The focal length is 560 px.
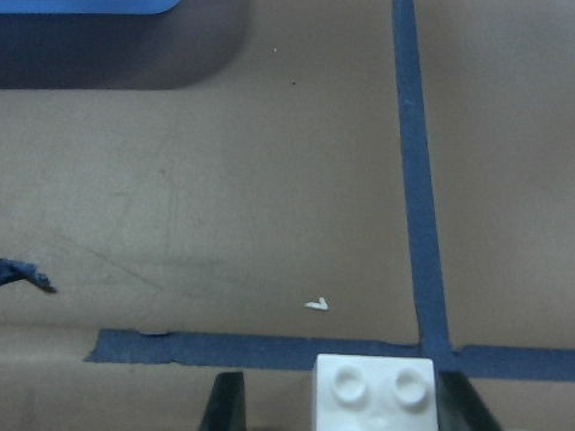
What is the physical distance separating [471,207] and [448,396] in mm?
77

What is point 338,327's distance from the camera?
0.178 metres

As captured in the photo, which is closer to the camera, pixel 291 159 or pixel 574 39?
pixel 291 159

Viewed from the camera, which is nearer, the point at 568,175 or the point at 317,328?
the point at 317,328

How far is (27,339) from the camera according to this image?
17.4 centimetres

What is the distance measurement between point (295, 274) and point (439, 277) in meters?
0.048

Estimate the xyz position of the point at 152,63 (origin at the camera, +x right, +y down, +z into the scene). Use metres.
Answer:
(-0.054, -0.061, 0.222)

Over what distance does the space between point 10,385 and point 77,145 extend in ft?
0.277

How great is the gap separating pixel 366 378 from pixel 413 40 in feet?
0.483

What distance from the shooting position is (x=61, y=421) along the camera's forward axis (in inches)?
6.44

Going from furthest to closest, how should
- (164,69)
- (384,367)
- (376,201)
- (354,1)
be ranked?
1. (354,1)
2. (164,69)
3. (376,201)
4. (384,367)

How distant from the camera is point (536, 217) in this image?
0.644 feet

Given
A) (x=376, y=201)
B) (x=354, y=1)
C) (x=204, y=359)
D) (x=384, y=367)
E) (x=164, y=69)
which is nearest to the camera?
(x=384, y=367)

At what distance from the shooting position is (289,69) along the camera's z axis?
0.224 m

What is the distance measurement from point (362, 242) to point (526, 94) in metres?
0.096

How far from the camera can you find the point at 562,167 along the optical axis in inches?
8.12

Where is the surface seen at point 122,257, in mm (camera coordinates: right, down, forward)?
(-54, 14, 186)

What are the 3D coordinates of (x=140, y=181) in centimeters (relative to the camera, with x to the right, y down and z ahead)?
(-5.2, -1.2, 19.9)

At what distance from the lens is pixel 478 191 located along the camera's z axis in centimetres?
20.1

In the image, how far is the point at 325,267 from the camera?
18.6 centimetres

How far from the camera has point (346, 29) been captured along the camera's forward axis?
0.769ft

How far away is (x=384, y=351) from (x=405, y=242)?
3.9cm
